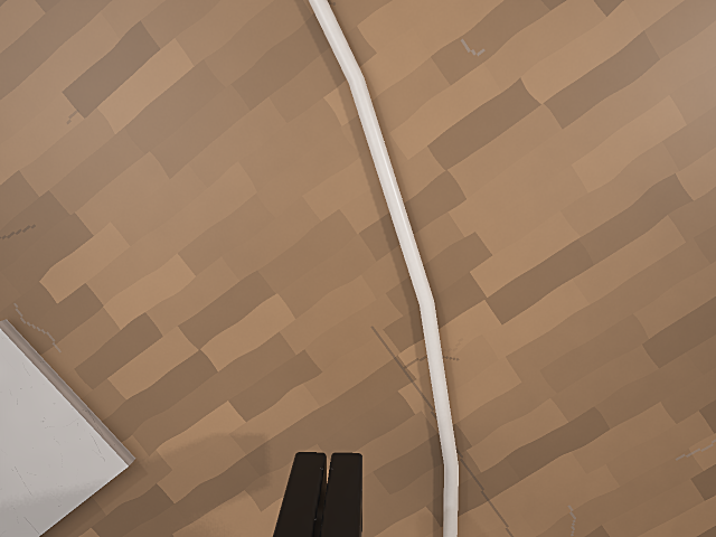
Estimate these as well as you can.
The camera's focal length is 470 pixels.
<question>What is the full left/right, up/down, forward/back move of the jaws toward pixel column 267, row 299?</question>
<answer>left by 2.0 centimetres, up by 3.8 centimetres, forward by 3.2 centimetres</answer>
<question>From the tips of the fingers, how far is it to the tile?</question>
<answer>about 9.6 centimetres</answer>
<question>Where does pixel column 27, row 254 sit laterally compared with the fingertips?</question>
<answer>left by 9.3 centimetres</answer>
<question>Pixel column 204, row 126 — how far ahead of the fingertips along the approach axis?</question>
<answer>about 3.3 centimetres</answer>
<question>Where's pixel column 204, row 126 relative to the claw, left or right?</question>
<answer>left</answer>
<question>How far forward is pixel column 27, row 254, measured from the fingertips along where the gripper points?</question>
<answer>about 3.4 centimetres</answer>
